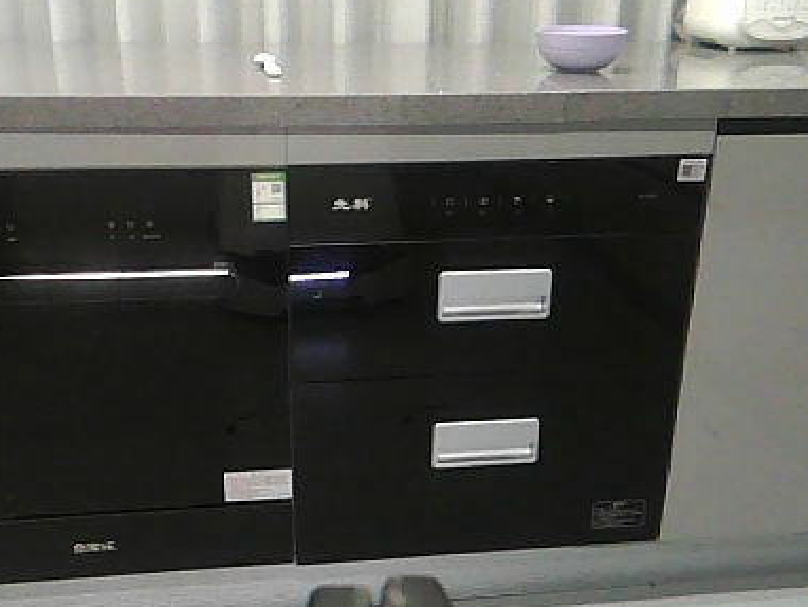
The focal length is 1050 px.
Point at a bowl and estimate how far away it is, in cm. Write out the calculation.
Position in the image: (572, 49)
Edge pixels: (538, 48), (620, 48)
Span in pixels = 620 − 538 = 82 px
Actual span ≈ 12.2 cm
Distance from the camera = focal length × actual span ÷ span in pixels = 1050 × 12.2 ÷ 82 = 156.2 cm
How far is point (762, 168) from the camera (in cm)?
148.3
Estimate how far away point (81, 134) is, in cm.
130.6
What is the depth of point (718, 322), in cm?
156.5
